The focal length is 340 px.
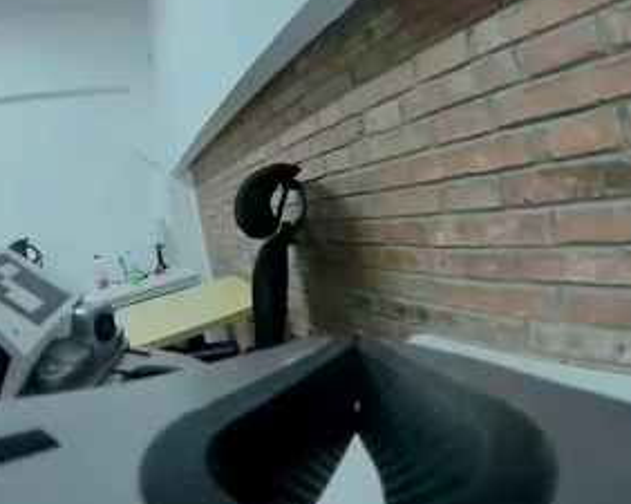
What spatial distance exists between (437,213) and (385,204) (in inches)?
5.19

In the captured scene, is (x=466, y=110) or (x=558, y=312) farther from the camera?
(x=466, y=110)

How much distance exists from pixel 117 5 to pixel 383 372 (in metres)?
2.977

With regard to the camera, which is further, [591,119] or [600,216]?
[600,216]

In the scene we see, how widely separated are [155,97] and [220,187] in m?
1.078

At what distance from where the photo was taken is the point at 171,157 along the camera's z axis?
6.292 feet

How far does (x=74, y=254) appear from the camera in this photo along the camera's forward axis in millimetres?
1912

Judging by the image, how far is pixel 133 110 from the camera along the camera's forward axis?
2.073m

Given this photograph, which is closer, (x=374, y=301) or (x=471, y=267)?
(x=471, y=267)

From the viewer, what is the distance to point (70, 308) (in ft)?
0.612

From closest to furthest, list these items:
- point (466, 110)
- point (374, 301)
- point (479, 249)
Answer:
1. point (466, 110)
2. point (479, 249)
3. point (374, 301)

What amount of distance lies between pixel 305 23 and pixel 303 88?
0.238 meters

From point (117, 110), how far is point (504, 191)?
240.7 cm

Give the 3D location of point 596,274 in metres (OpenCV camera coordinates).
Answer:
(0.355, 0.046, 0.352)

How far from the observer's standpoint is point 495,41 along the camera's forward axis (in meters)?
0.367

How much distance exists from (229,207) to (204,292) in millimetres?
404

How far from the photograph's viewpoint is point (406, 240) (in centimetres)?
64.6

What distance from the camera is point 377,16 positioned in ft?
1.763

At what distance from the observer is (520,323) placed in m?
0.474

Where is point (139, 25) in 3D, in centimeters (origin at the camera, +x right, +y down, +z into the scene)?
(-136.6, -156.5, 204.8)

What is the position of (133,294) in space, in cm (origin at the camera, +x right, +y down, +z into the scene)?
(-92.5, 23.8, 170.1)

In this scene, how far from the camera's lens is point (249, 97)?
1.003 meters

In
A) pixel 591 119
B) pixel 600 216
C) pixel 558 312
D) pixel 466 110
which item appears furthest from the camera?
pixel 466 110
